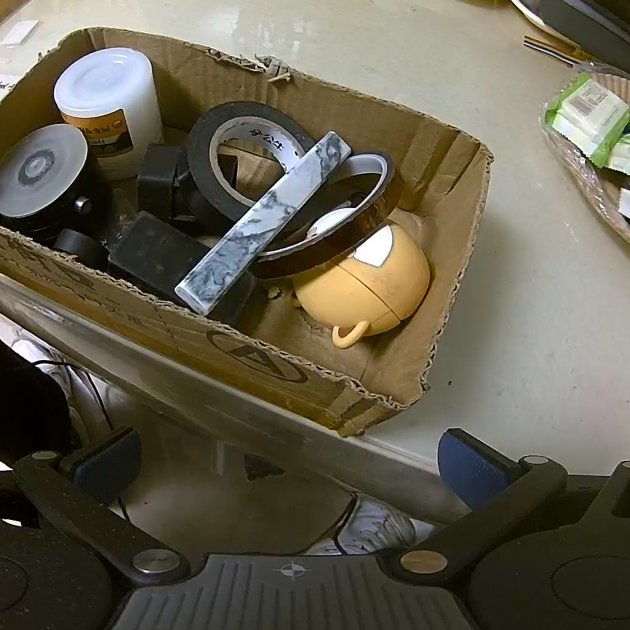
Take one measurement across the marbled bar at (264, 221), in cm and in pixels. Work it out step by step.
Actual size ≈ 1.6 cm
Endpoints: (250, 208), (278, 234)
Size in pixels = √((278 - 250)² + (234 - 208)²) = 38 px
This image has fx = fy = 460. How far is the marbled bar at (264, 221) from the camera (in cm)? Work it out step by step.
Depth = focal length × actual size / size in pixels = 460 × 1.6 / 38 = 19.4 cm
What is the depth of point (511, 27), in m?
0.348
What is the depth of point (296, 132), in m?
0.215
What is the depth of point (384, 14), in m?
0.329
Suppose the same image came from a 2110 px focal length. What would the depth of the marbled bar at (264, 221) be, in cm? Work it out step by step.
Depth = focal length × actual size / size in pixels = 2110 × 1.6 / 38 = 88.8 cm
